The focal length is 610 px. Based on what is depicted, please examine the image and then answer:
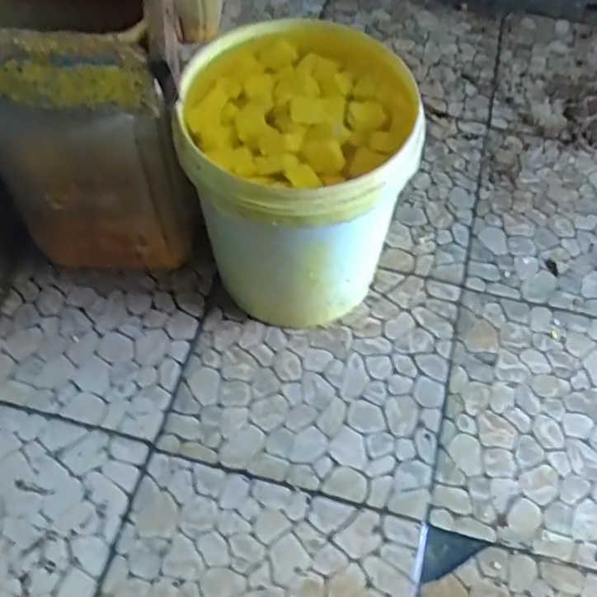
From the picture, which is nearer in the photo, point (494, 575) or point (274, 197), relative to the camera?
point (274, 197)

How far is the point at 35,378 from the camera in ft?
3.04

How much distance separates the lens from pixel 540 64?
4.105 feet

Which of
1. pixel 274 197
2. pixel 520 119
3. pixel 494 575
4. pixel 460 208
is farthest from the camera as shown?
pixel 520 119

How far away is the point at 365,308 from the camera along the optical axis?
1.01 meters

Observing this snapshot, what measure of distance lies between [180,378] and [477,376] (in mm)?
457

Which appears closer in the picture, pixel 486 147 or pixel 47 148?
pixel 47 148

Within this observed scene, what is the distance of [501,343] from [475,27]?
714mm

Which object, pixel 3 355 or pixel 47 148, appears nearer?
pixel 47 148

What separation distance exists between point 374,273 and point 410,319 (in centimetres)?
10.1

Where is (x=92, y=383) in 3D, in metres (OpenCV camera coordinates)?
(-0.311, 0.129, 0.929)

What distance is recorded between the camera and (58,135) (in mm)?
738

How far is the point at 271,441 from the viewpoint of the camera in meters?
0.90

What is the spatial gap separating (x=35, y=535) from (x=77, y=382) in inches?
8.64

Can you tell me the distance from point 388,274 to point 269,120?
37.2 centimetres

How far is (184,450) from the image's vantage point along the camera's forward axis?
882 mm

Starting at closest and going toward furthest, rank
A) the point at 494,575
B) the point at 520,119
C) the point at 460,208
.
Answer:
the point at 494,575 < the point at 460,208 < the point at 520,119

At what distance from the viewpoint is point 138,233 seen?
0.90 metres

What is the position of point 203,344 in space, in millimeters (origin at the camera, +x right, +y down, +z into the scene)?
(-151, 72, 973)

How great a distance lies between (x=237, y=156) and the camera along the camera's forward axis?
755 mm

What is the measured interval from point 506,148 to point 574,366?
0.46 meters

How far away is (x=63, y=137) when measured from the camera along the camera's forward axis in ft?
2.43

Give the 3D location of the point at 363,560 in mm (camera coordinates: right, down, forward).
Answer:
(86, 348, 817)
